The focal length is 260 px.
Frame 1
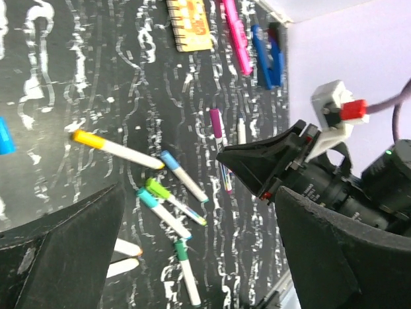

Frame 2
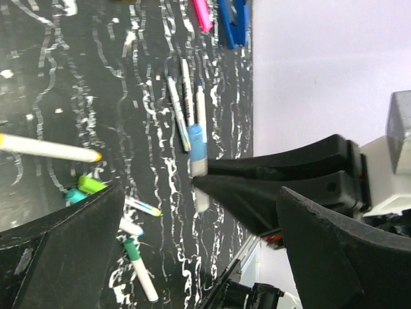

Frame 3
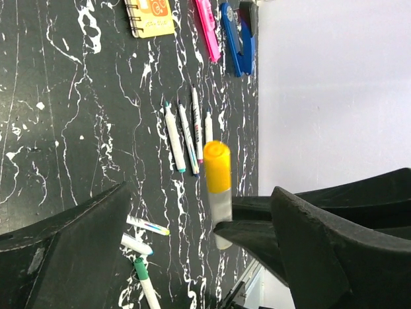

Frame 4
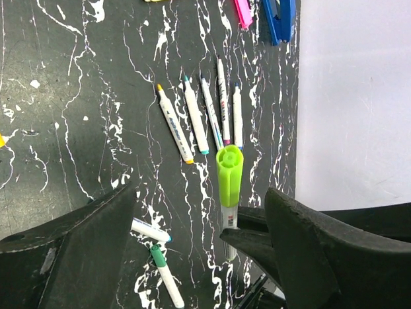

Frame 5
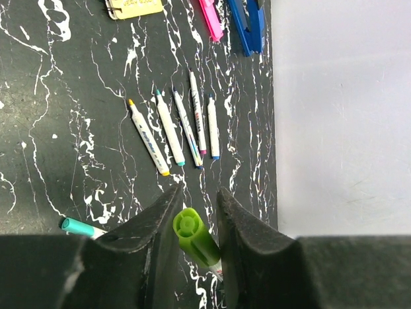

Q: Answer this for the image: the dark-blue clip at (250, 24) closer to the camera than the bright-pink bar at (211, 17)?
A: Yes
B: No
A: B
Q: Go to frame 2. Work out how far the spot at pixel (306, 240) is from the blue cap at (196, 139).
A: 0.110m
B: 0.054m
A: A
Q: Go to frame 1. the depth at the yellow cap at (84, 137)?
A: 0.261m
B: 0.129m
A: A
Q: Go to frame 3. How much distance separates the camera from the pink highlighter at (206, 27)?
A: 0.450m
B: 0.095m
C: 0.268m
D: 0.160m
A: A
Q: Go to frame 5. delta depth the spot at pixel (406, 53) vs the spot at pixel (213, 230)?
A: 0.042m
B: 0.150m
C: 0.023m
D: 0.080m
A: D
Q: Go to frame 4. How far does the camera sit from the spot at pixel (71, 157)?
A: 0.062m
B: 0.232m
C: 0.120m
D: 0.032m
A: B
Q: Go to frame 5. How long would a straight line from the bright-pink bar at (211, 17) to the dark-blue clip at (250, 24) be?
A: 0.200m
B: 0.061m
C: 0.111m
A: C
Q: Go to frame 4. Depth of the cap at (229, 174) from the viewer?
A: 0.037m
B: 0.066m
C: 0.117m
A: C
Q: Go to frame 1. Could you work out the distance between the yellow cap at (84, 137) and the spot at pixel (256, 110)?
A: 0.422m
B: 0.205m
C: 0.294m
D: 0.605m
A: A
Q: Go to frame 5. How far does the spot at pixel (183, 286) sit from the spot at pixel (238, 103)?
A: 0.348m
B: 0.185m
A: A
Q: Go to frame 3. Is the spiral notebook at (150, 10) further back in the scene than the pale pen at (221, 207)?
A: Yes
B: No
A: A
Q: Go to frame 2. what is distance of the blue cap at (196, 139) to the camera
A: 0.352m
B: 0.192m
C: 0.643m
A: B
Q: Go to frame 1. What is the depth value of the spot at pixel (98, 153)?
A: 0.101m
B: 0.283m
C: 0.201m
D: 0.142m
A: B
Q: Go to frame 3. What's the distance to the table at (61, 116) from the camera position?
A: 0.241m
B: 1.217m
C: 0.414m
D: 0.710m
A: A
